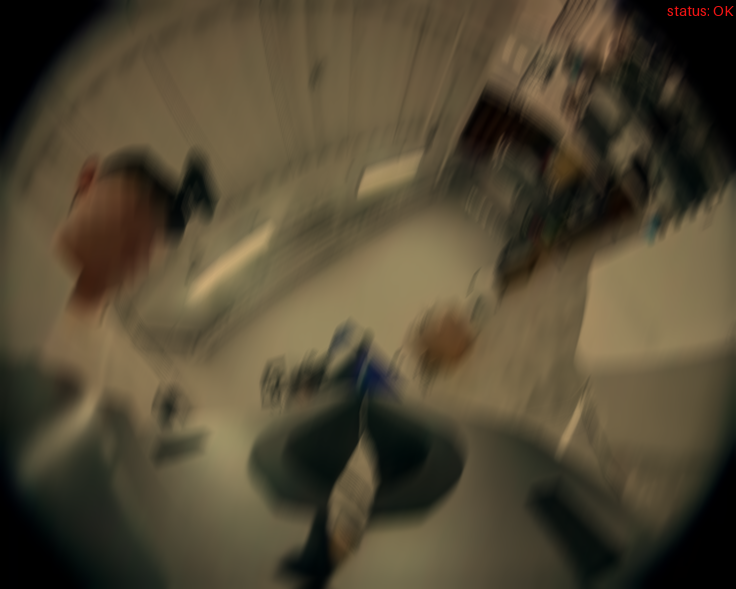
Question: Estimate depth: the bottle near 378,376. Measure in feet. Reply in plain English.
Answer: The bottle near 378,376 sits about 0.8 ft away.

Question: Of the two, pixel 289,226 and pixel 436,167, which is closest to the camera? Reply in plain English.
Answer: Pixel 289,226 is closer.

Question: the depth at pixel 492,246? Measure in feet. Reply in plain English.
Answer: It's about 11.6 ft away.

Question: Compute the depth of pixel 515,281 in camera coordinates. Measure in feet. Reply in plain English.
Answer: Roughly 8.5 ft from the viewpoint.

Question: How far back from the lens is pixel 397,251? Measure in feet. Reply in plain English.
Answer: Somewhere near 10.7 ft.

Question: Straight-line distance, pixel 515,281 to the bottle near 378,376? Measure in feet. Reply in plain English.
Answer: The distance is about 12.0 ft.

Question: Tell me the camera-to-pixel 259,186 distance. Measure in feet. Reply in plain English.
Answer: Estimated at 4.8 ft.

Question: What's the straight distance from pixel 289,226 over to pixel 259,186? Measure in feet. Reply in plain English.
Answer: It's about 2.1 ft.

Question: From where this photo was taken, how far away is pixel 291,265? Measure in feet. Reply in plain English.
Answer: 8.5 ft or so.

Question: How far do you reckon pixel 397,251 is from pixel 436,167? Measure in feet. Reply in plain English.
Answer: I get 7.1 ft.

